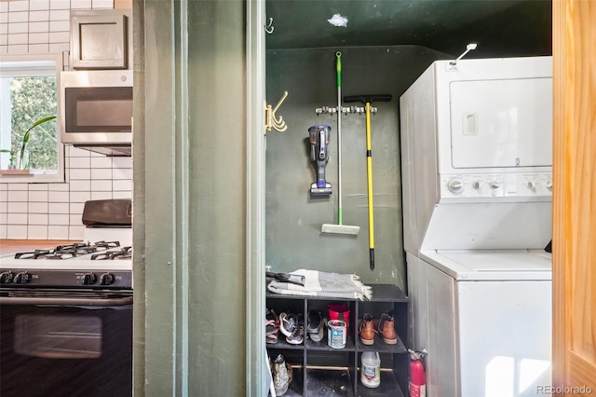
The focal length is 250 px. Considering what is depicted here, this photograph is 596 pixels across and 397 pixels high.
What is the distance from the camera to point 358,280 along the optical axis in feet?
5.48

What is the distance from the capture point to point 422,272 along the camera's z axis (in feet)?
4.66

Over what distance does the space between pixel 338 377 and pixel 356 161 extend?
1.45 meters

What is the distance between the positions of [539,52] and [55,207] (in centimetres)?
339

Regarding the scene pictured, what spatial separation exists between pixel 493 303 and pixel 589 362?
635 millimetres

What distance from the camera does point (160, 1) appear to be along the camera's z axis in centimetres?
59

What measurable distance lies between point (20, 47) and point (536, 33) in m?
3.38

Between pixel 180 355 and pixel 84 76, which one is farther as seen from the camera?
pixel 84 76

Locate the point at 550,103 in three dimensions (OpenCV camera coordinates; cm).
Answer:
(119, -44, 118)

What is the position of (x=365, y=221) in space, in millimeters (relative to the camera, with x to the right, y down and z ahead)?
(483, 163, 1791)

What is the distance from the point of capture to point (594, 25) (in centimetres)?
46

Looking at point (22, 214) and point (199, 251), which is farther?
point (22, 214)

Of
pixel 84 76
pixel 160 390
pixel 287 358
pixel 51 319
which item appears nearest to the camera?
pixel 160 390

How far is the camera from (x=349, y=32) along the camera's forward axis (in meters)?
1.59

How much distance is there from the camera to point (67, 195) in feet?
5.68

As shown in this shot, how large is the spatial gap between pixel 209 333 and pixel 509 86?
163 centimetres

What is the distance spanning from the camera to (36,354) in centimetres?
106

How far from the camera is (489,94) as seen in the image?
122 cm

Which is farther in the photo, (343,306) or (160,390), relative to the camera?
(343,306)

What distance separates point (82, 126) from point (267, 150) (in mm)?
1047

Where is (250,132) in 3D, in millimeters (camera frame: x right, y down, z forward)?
(-118, -162, 616)

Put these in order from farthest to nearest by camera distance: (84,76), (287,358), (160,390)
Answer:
(287,358)
(84,76)
(160,390)

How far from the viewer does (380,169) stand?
179 cm
